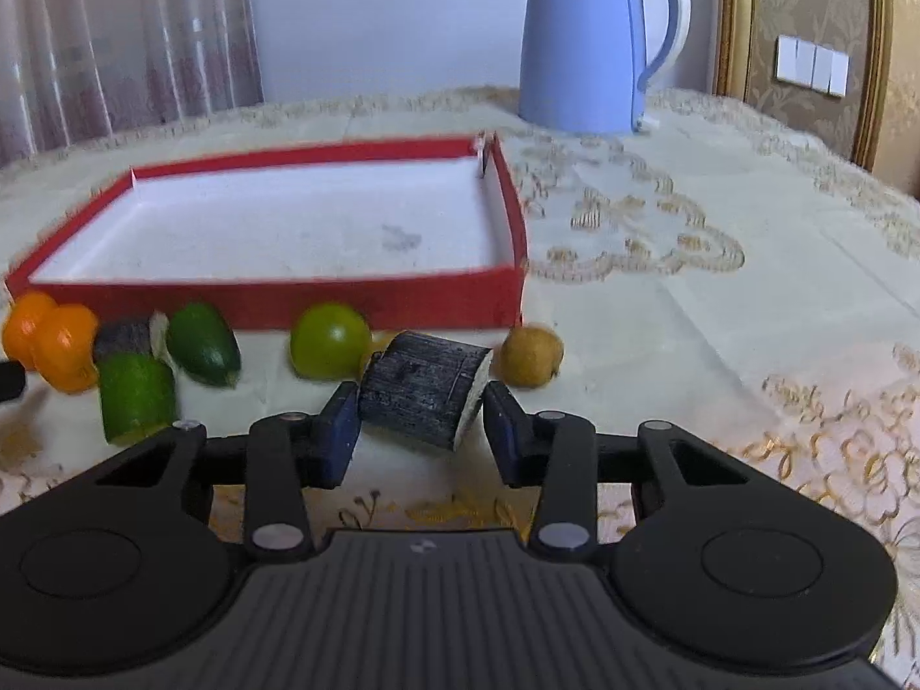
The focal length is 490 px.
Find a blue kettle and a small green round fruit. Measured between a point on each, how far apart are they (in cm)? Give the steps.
Blue kettle: at (586, 73), depth ≈ 46.6 cm
Small green round fruit: at (329, 338), depth ≈ 19.2 cm
Gap in the image plane ≈ 32.1 cm
Depth gap = 46.6 - 19.2 = 27.4 cm
Straight-line distance = √(gap in the image plane² + depth gap²) = √(32.1² + 27.4²) = 42.2 cm
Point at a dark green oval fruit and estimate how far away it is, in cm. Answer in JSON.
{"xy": [199, 338], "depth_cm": 19.3}
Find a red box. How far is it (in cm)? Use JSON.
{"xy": [413, 232], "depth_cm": 31.0}
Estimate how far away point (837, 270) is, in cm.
25.2
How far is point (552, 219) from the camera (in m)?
0.321
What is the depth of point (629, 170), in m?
0.395
